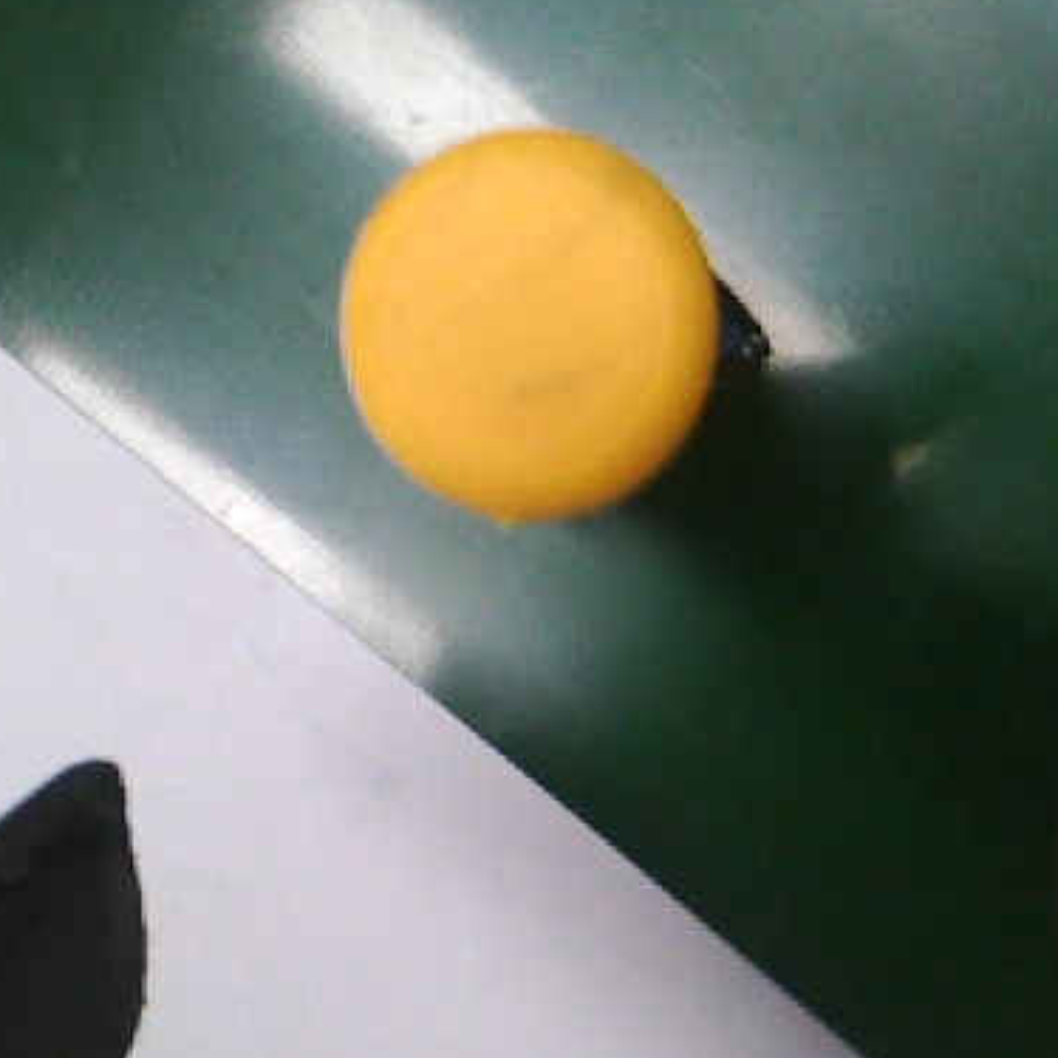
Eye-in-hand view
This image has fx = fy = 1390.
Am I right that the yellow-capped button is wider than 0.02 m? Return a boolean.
True
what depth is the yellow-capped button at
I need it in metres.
0.114 m
